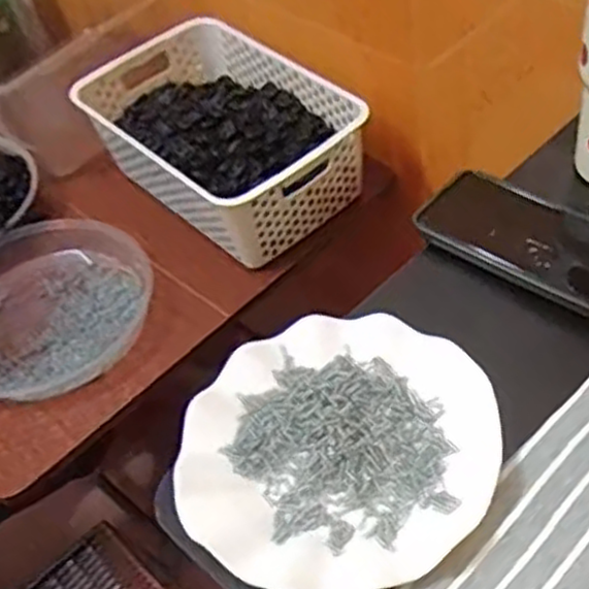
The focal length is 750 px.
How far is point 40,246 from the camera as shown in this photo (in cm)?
94.5

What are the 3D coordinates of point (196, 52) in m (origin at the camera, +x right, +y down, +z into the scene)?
(-0.116, -0.300, 1.038)

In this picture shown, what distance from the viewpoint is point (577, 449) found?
42.1cm

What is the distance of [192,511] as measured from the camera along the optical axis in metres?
0.414

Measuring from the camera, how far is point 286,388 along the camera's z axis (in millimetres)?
474

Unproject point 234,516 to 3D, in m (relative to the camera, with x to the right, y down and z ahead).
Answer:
(-0.033, 0.125, 0.418)

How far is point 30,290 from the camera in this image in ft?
2.998

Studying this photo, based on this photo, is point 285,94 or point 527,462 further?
point 285,94

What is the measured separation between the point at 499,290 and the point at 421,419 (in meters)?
0.132

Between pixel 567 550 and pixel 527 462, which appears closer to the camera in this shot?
pixel 567 550

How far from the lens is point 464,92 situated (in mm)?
798

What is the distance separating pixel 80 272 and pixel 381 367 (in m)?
0.547

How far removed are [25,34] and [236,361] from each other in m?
1.204

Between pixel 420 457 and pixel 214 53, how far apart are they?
0.734 meters

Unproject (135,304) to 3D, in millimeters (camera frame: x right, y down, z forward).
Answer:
(-168, 16, 858)

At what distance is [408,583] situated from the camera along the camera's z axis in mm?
374

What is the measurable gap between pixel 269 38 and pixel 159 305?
55.2cm

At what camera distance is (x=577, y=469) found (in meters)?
0.412

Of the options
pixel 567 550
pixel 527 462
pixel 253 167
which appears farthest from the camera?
pixel 253 167

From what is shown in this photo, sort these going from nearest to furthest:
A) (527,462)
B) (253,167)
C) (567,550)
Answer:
(567,550), (527,462), (253,167)

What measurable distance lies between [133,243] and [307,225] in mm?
212

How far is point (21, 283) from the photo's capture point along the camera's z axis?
0.921 metres
